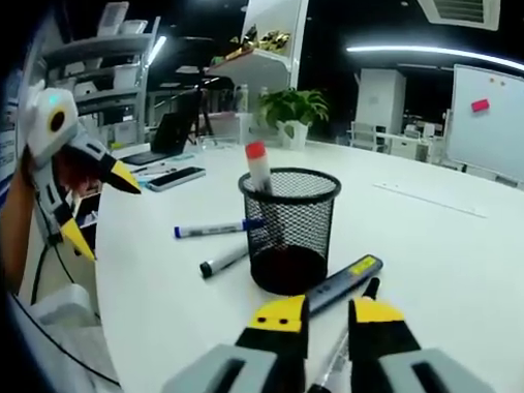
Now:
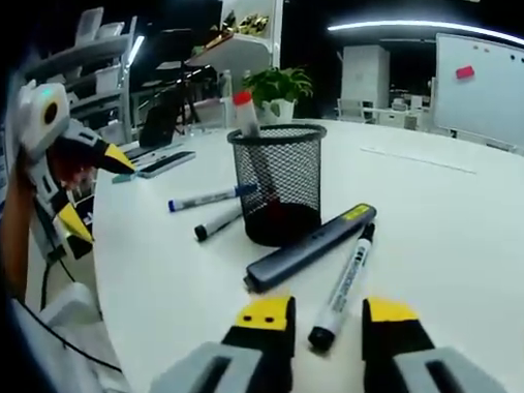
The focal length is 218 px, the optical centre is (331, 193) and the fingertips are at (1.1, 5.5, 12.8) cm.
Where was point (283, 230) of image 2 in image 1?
[288, 279]
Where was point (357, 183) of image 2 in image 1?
[366, 222]
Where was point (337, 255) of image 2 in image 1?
[340, 312]
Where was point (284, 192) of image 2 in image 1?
[293, 240]
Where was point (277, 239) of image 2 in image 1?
[282, 288]
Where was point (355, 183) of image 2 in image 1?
[364, 222]
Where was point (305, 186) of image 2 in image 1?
[314, 237]
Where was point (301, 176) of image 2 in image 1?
[311, 229]
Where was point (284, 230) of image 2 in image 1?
[290, 279]
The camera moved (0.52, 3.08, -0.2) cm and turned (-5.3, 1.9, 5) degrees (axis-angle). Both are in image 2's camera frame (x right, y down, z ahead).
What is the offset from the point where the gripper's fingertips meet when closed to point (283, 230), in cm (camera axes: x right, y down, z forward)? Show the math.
Same point in image 1: (288, 279)
Lens distortion: too large to triangulate
Depth: about 18.5 cm
Right of the camera = (x - centre x) * depth / focal length = (283 - 331) * 18.5 / 218 = -4.1 cm
Down from the camera = (y - centre y) * depth / focal length = (230 - 193) * 18.5 / 218 = 3.1 cm
From the fingertips = (right, down, depth) - fingertips = (-4.1, 3.1, 18.5) - (1.1, 5.5, 12.8) = (-5.2, -2.4, 5.7) cm
Would closing now pinch that exact spot? no
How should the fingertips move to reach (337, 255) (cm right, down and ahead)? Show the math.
Same point in image 1: (340, 312)
Lens distortion: too large to triangulate
Depth: about 18.1 cm
Right of the camera: about 0.5 cm
Down from the camera: about 5.3 cm
From the fingertips = (right, down, depth) - fingertips = (0.5, 5.3, 18.1) - (1.1, 5.5, 12.8) = (-0.6, -0.2, 5.3) cm
Would closing now pinch that exact spot? no
